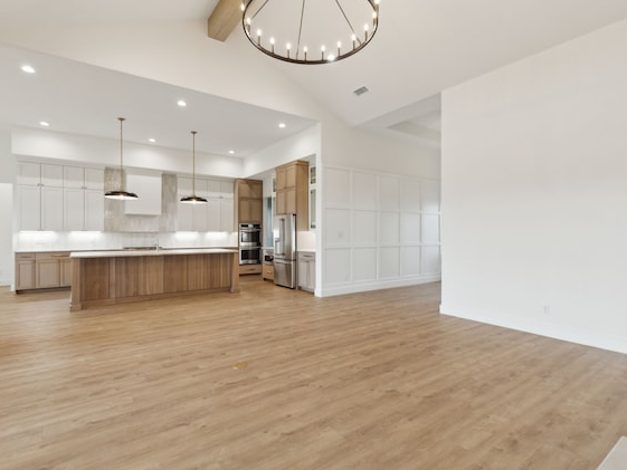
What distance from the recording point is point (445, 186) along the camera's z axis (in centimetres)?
537

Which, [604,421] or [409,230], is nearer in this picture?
[604,421]

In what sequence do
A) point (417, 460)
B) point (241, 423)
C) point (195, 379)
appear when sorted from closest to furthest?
point (417, 460) → point (241, 423) → point (195, 379)

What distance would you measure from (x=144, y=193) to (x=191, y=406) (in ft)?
24.7

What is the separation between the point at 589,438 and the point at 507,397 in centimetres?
55

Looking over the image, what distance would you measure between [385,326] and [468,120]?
11.2 ft

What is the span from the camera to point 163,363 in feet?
10.7

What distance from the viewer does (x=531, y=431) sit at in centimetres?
217

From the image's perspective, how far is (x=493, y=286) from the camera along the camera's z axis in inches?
188

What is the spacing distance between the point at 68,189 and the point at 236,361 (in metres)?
7.26

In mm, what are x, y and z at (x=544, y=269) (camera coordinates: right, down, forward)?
(3024, 452, 4237)

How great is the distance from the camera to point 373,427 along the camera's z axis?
2.19 metres

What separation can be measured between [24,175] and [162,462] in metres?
8.42

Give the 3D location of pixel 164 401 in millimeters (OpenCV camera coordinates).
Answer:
(-1169, 1307, 2520)

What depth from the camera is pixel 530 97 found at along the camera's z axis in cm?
434

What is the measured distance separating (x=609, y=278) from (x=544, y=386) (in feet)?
6.14

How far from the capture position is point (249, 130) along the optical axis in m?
7.16

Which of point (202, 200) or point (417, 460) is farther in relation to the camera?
point (202, 200)

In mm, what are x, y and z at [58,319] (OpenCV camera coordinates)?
(-3903, 1299, 4891)

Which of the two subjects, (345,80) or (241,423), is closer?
(241,423)

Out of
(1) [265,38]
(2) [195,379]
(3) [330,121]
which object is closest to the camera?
(2) [195,379]

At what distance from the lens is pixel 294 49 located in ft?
18.4

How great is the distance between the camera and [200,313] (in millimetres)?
5343
